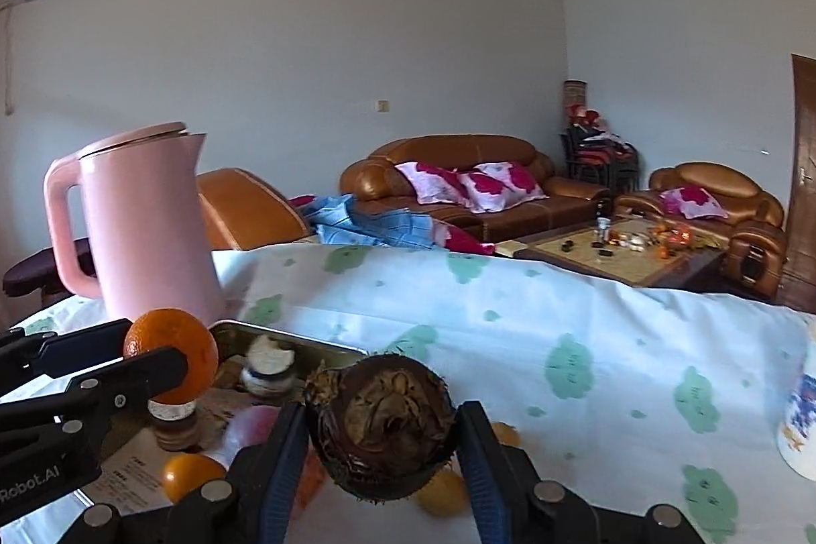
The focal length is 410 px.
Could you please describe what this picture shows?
Black robotic grippers are working over a table with a patterned cloth, a pink kettle and a tray of items, in a living room with brown leather sofas behind.
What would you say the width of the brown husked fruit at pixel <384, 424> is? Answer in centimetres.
approximately 4.0 cm
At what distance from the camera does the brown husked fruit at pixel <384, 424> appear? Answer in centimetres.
approximately 10.3 cm
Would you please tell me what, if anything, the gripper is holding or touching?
The gripper in the center is holding a round, dark brown, husked object, and the one on the left is holding an orange fruit.
